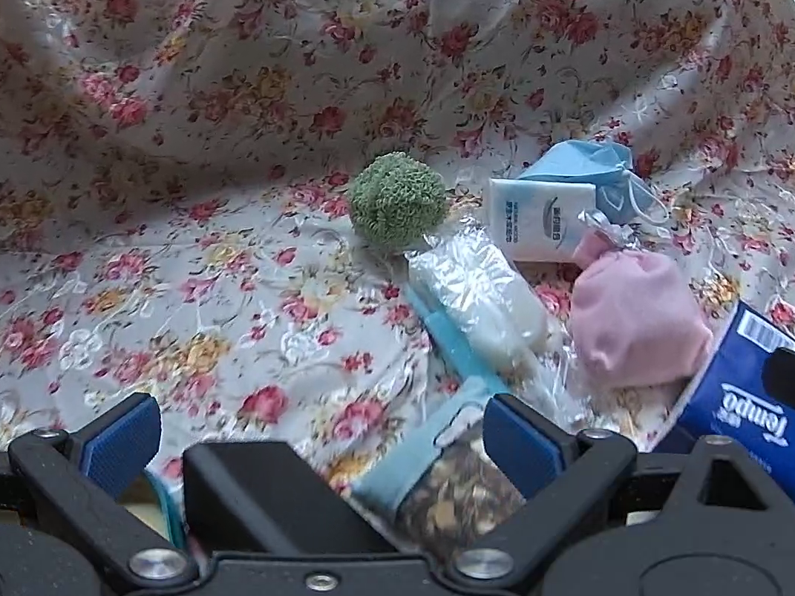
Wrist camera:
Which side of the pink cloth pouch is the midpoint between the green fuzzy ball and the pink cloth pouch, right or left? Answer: Left
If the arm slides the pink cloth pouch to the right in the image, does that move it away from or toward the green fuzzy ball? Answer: Away from
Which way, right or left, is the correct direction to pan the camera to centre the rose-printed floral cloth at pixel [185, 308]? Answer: Left
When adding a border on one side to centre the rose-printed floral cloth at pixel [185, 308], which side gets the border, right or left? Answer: Left
